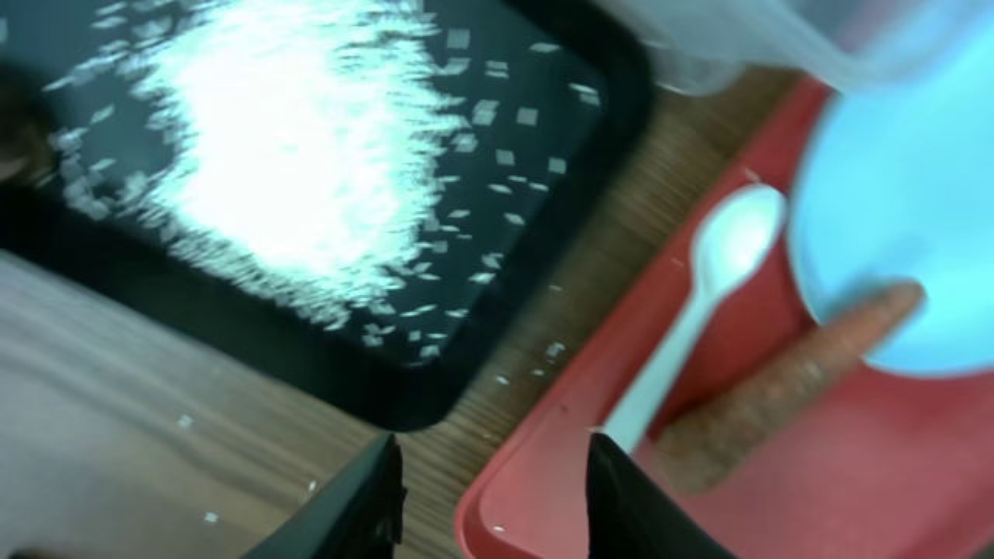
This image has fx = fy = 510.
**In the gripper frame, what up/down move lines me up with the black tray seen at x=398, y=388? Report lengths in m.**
Down: 0.08 m

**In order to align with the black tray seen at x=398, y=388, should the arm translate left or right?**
Left

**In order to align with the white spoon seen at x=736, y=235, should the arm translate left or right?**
Right

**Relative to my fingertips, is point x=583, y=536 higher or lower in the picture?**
Lower

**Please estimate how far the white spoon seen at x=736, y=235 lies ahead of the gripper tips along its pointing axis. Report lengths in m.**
0.15 m

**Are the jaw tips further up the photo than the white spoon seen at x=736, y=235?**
No

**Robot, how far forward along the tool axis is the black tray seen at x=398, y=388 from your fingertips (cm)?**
12 cm

